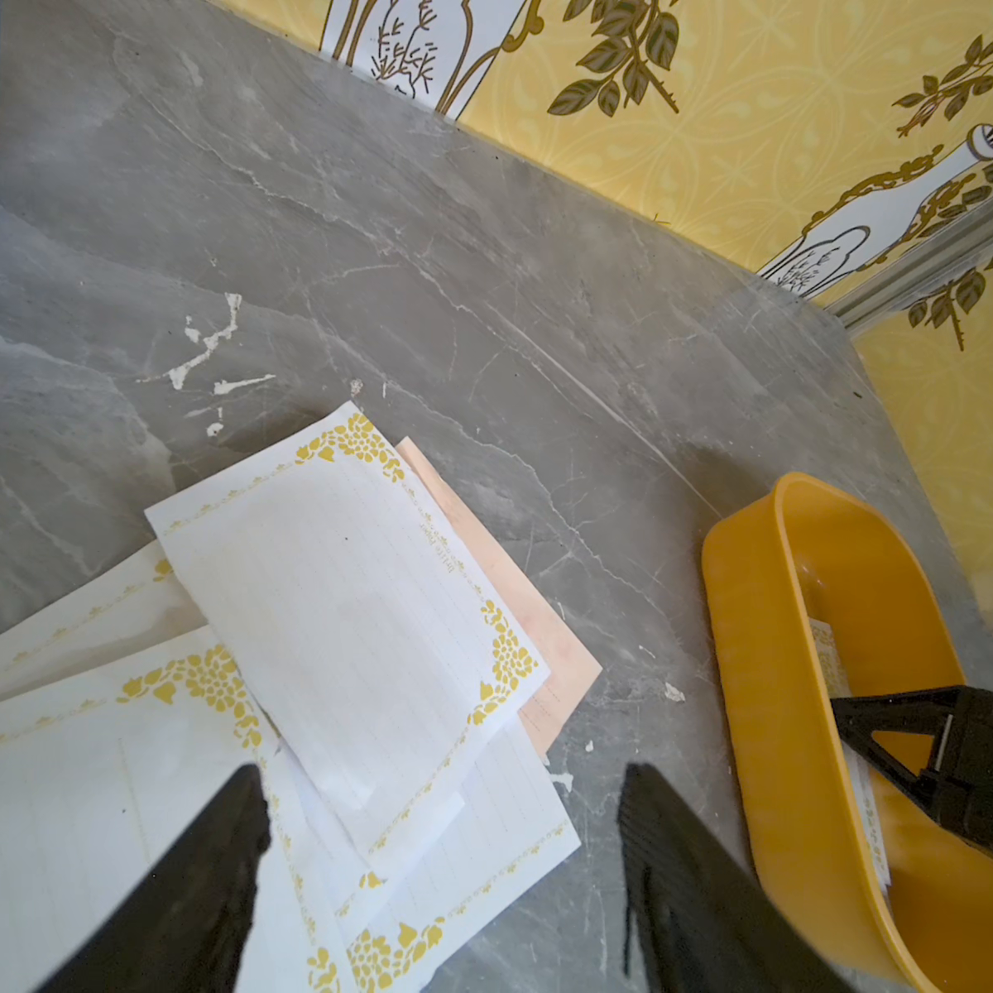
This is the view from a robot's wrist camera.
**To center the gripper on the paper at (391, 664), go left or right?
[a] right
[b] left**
b

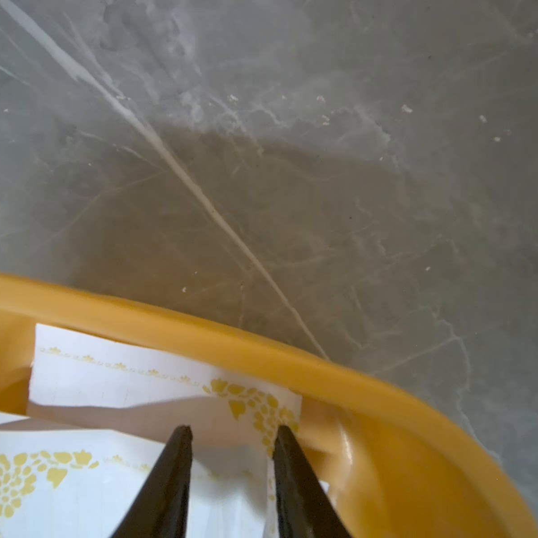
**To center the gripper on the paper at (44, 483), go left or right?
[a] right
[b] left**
b

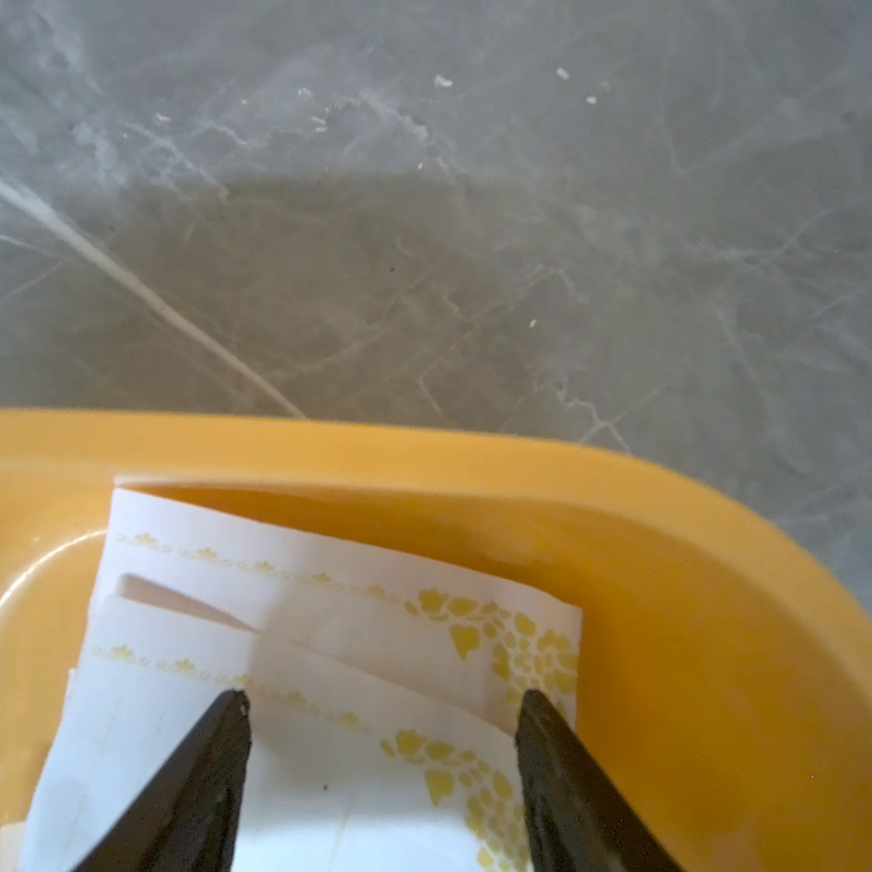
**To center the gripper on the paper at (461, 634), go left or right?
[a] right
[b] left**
a

